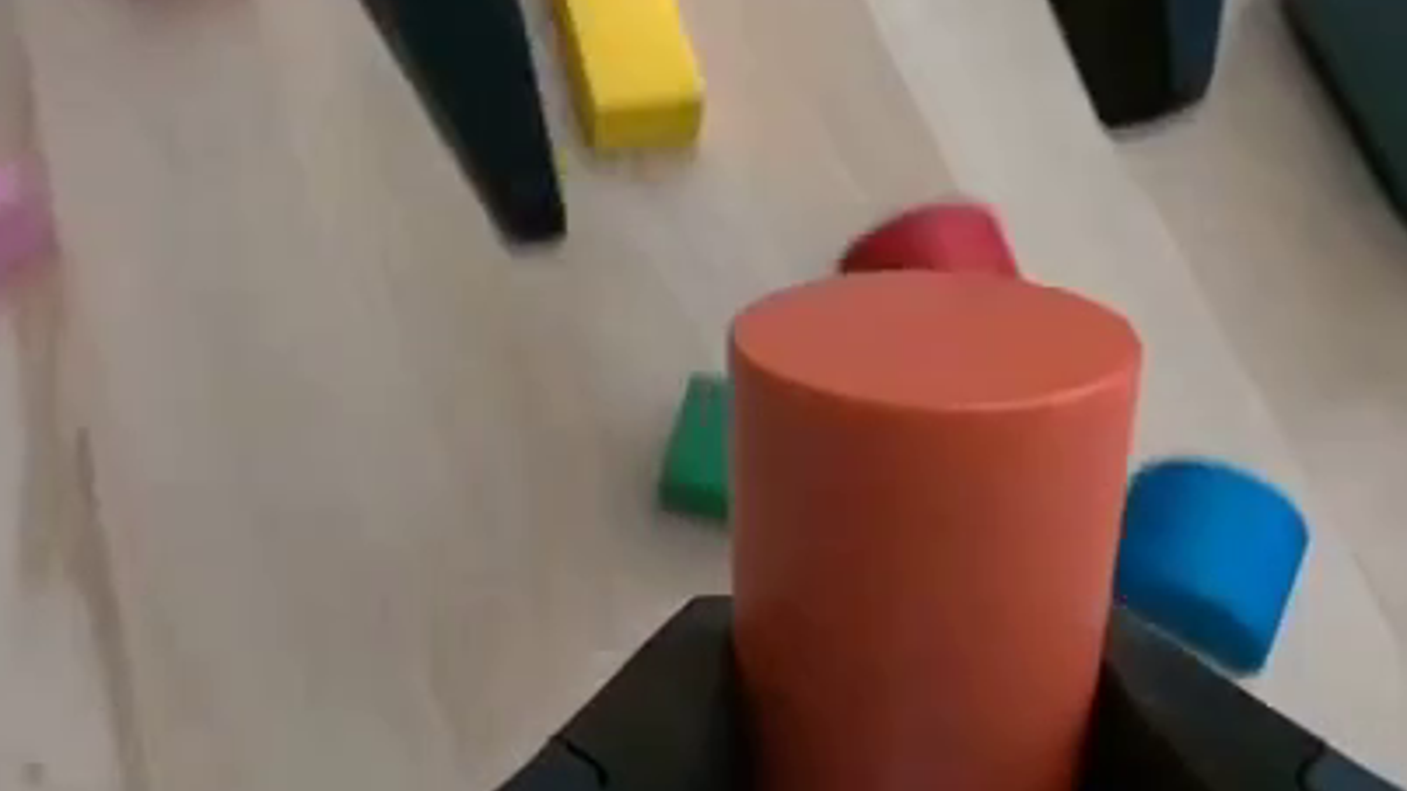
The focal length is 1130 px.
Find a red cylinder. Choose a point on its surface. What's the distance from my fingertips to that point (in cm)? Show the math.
Where the fingertips would meet: pixel (905, 638), depth ≈ 10.9 cm
Red cylinder: pixel (936, 386), depth ≈ 7.1 cm
Ahead = object depth - fingertip depth = 7.1 - 10.9 = -3.8 cm
Right of the fingertips ≈ -0.2 cm
Down from the fingertips ≈ -2.2 cm
Distance = √(ahead² + right² + down²) = √((-3.8)² + (-0.2)² + (-2.2)²) = 4.4 cm
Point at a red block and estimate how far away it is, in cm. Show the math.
Position in the image: (943, 236)
Opposite edges: (863, 236), (1006, 240)
Size in the image = √((1006 - 863)² + (240 - 236)²) = 143 px
Real size ≈ 3.0 cm
Depth = focal length · real size / size in the image = 1130 · 3.0 / 143 = 23.7 cm
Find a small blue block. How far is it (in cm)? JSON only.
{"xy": [1216, 533], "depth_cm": 21.6}
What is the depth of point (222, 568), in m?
0.20
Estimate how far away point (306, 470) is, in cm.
20.7
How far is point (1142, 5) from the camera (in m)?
0.09
